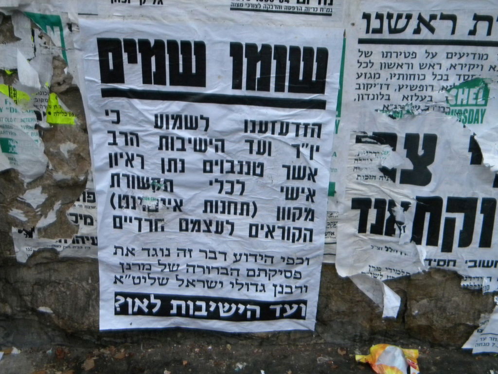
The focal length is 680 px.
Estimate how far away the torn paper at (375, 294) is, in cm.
151.3
